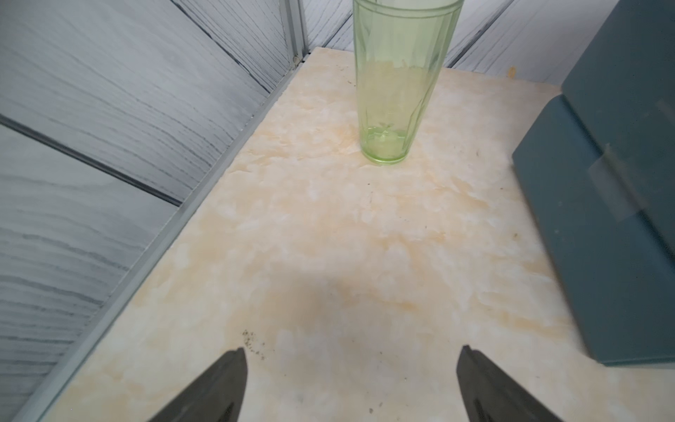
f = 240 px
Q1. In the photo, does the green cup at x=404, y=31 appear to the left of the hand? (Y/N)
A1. N

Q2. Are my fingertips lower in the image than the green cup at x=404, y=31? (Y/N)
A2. Y

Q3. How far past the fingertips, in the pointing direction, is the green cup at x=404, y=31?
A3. 139 millimeters

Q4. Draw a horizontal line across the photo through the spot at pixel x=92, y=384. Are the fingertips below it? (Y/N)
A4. N

